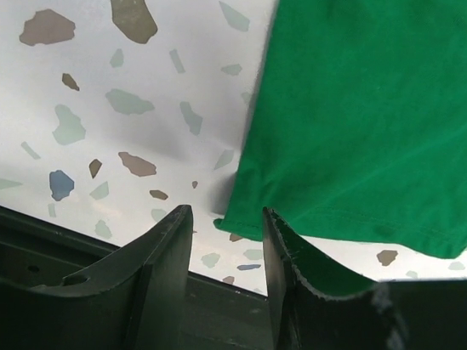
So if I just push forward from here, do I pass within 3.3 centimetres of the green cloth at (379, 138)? no
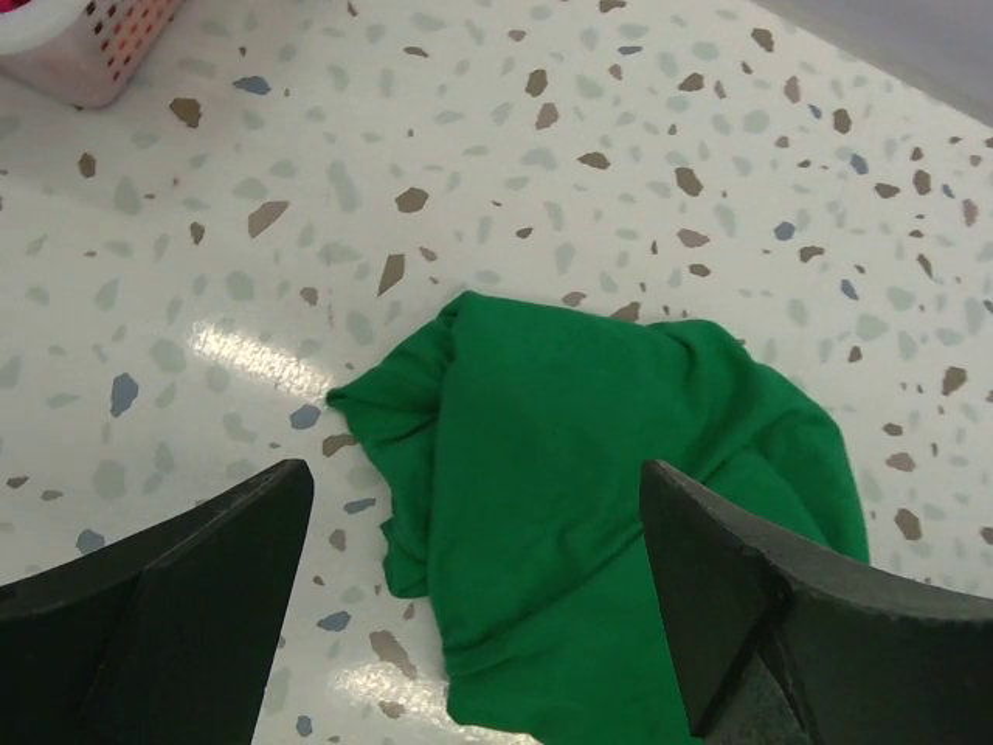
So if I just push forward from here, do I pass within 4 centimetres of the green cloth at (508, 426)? no
